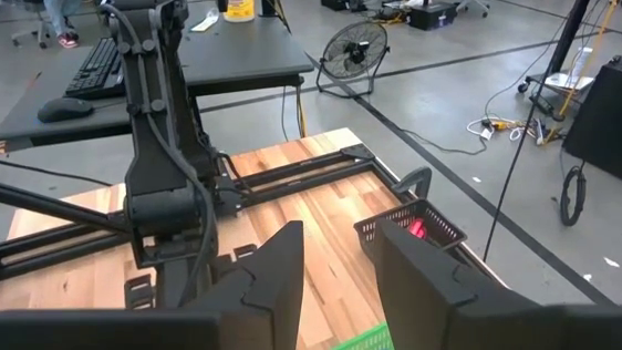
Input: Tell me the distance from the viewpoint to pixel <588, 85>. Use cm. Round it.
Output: 259 cm from the camera.
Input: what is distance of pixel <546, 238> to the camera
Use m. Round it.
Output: It's roughly 1.76 m from the lens.
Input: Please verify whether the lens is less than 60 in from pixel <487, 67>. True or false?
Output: False.
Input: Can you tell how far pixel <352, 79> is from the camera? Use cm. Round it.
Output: Its depth is about 323 cm.
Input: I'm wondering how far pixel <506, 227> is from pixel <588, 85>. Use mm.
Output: ~1567 mm
